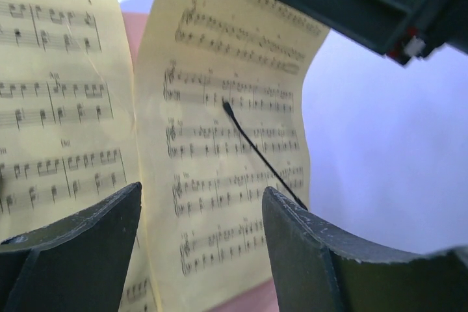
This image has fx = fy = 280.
gripper tip distance to the page at (x=227, y=50): 13.1 cm
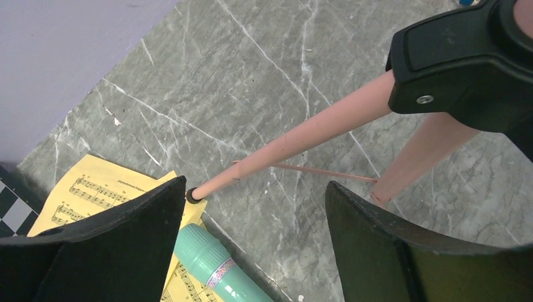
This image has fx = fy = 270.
gripper tip distance to the mint-green tube at (x=204, y=257): 17.3 cm
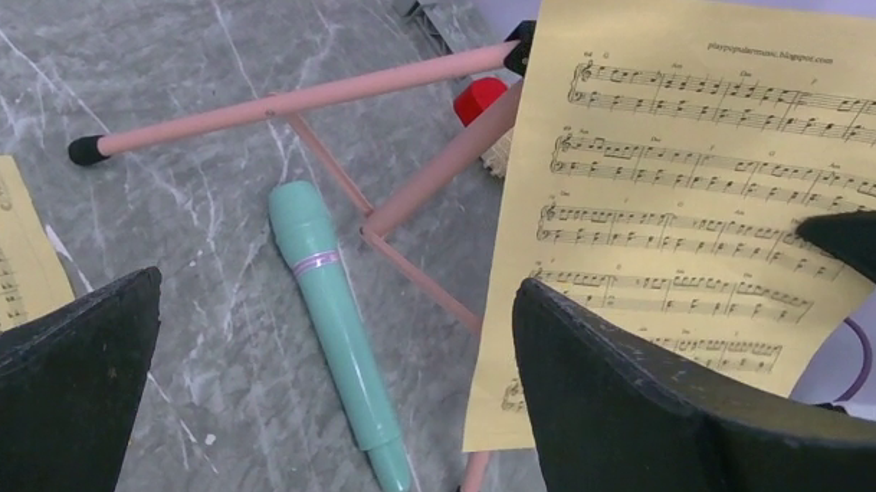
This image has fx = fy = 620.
gripper tip distance to the yellow sheet music at (x=722, y=120): 24.8 cm
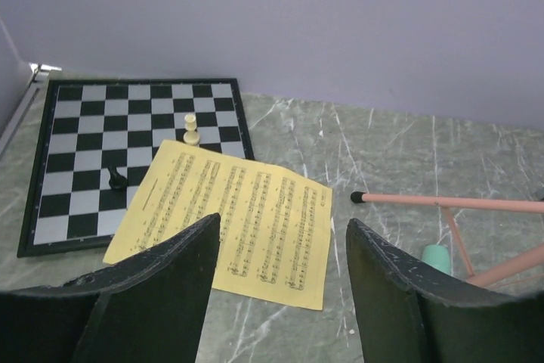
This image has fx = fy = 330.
gripper tip distance to the yellow sheet music at (x=271, y=203): 36.1 cm
